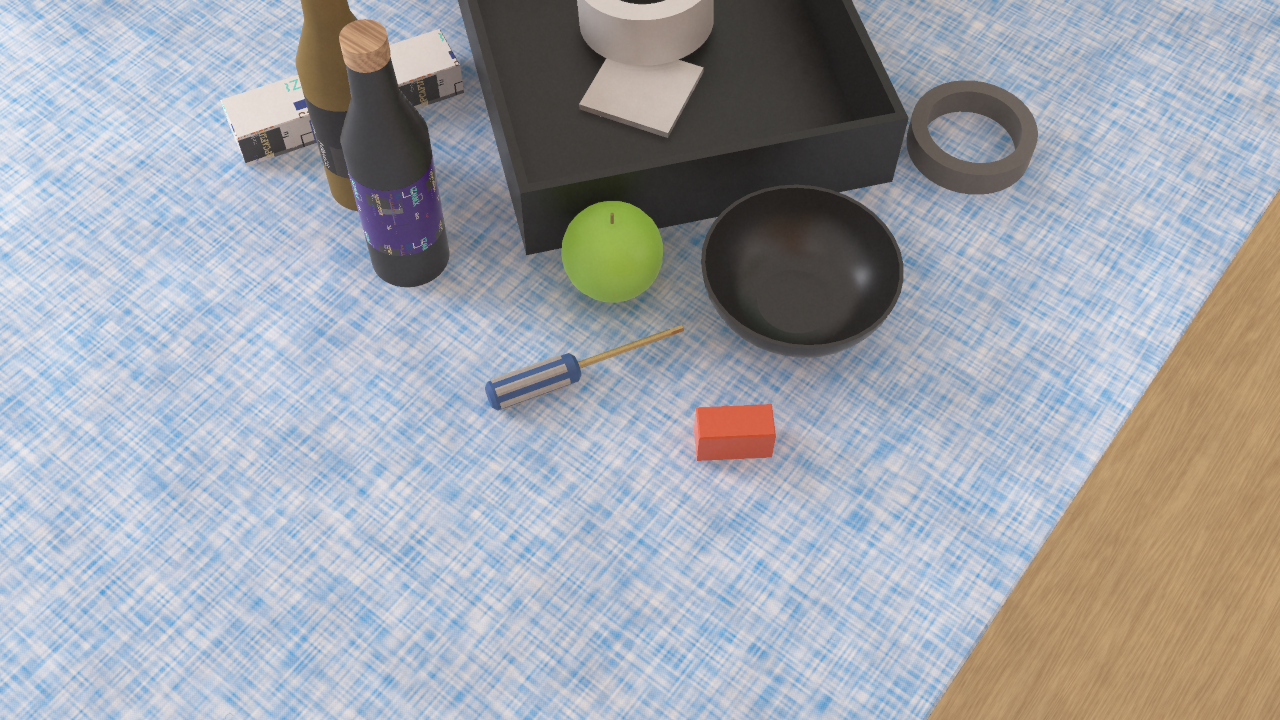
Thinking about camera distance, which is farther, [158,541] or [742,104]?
[742,104]

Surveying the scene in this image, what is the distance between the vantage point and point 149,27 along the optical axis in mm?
1192

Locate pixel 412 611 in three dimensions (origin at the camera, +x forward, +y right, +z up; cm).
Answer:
(91.0, -15.0, -16.6)

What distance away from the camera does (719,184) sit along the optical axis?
1.054 m

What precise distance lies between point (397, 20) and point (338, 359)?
0.348m

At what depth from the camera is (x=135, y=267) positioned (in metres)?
1.056

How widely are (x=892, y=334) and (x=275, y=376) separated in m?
0.455

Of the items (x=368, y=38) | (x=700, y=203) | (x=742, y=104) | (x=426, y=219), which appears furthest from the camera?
(x=742, y=104)

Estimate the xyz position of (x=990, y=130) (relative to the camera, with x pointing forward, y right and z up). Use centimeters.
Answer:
(114.0, 28.9, 18.9)

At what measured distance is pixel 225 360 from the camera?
1012mm

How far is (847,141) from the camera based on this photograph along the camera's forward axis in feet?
3.447

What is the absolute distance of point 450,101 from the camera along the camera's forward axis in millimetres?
1150

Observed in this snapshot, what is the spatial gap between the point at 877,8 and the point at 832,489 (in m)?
0.478

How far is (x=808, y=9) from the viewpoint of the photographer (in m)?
1.201

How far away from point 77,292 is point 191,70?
23.4 cm

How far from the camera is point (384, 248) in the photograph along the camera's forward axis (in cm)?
101.1
